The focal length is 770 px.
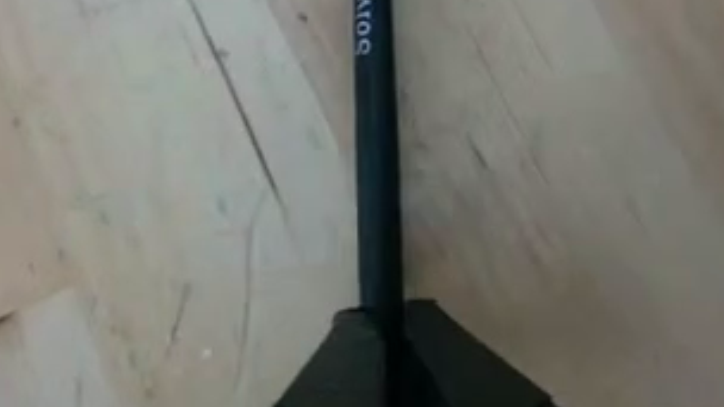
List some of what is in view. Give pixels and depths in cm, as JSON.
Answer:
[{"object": "thin black brush", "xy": [367, 53], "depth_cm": 10.8}]

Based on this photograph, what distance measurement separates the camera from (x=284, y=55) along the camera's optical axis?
11.3cm

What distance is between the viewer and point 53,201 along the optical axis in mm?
111

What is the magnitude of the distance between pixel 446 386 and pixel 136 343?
50 millimetres

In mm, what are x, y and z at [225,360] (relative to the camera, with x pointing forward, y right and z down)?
(107, -19, 22)

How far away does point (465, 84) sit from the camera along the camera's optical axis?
0.111 m

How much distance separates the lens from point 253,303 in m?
0.108

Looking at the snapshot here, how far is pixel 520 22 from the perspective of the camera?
11.2 cm

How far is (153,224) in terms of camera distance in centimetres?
11.0

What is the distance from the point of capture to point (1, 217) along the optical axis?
0.111m

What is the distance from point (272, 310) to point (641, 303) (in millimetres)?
50

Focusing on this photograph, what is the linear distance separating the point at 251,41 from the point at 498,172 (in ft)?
0.134

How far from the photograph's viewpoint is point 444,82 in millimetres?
112

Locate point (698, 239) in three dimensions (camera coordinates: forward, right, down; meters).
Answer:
(0.107, 0.045, 0.005)
